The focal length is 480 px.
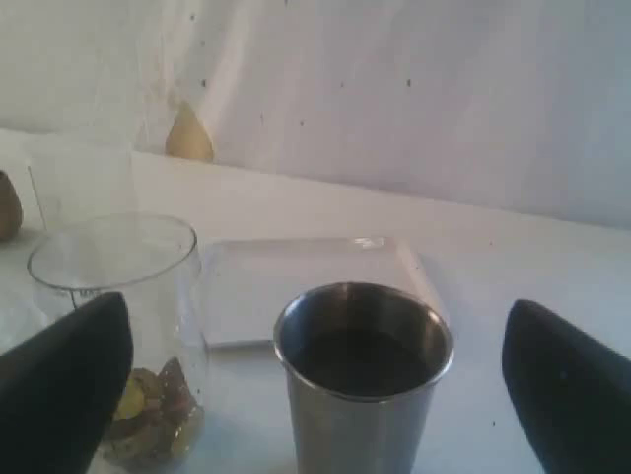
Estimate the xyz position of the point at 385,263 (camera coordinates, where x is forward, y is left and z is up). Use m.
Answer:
(0.528, -0.078, -0.051)

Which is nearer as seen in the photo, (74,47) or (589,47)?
(589,47)

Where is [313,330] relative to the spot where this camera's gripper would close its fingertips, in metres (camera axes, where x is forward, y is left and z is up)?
(0.145, 0.002, -0.029)

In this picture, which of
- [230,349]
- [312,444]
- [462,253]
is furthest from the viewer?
[462,253]

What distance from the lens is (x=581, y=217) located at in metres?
0.646

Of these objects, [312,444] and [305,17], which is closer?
[312,444]

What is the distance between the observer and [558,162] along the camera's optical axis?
0.631 metres

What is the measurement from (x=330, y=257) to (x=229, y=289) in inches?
4.73

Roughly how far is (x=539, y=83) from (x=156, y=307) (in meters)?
0.538

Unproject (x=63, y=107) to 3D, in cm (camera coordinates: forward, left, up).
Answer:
(92.4, 47.2, 20.4)

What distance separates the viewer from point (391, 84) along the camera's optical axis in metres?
0.677

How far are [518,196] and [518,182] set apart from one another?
2.0 centimetres

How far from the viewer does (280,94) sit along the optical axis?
0.750 m

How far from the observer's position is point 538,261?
0.543 metres

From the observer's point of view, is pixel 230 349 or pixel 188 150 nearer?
pixel 230 349

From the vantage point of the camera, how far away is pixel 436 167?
2.289 ft

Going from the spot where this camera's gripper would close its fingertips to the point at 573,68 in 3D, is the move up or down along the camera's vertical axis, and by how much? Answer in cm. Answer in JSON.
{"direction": "up", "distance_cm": 20.8}

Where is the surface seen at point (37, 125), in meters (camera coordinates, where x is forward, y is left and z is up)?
(0.980, 0.552, 0.179)

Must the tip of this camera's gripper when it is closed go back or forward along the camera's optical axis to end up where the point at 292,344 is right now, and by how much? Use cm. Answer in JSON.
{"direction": "forward", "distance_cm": 12.7}

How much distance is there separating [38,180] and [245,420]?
0.317 meters

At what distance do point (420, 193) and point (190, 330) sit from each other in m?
0.489

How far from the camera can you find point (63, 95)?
911mm

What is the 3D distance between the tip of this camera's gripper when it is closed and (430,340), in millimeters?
151

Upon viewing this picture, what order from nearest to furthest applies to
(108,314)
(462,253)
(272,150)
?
1. (108,314)
2. (462,253)
3. (272,150)

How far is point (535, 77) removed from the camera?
23.72 inches

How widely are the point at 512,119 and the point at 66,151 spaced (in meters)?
0.525

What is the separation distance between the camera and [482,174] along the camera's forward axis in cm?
67.6
